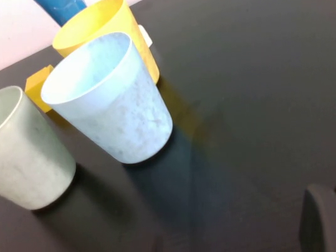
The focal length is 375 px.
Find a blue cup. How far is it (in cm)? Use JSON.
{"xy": [110, 99], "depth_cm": 23.3}
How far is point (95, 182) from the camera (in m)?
0.28
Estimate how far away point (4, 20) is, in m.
0.57
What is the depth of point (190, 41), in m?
0.36
